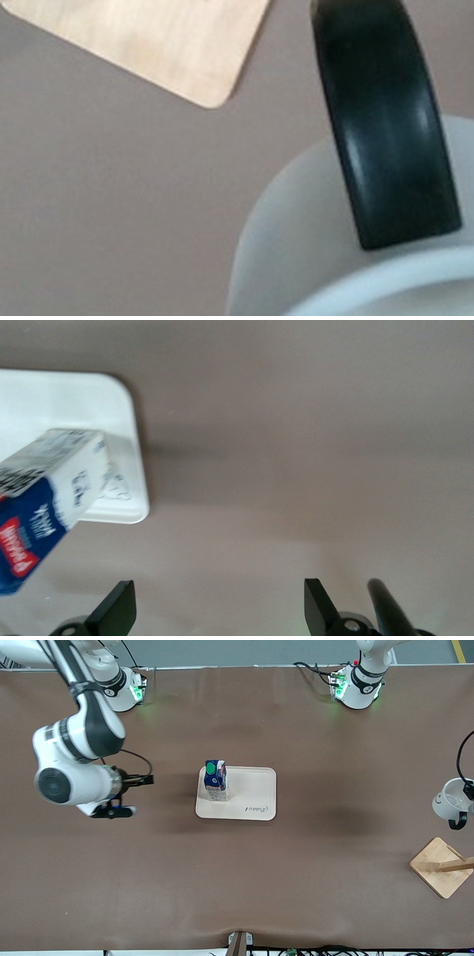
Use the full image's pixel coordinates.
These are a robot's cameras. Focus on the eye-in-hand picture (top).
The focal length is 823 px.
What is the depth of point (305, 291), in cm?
12.5
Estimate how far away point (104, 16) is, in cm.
49.7
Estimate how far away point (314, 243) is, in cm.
14.3
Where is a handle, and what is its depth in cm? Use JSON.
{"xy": [384, 113], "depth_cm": 12.1}
